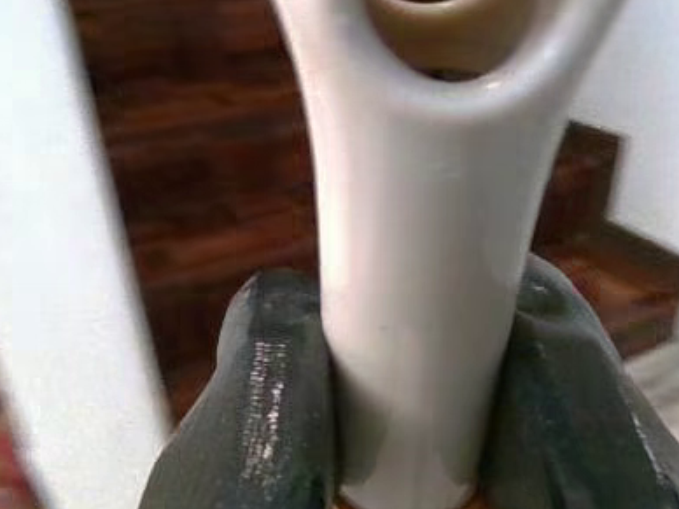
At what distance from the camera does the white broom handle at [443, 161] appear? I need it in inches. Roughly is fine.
2 inches
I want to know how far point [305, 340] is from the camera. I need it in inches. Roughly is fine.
3 inches
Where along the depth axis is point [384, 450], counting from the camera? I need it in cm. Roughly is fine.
8 centimetres
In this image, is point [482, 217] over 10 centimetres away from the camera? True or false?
False
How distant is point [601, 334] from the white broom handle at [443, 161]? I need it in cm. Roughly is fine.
3 centimetres
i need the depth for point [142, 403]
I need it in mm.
804 millimetres
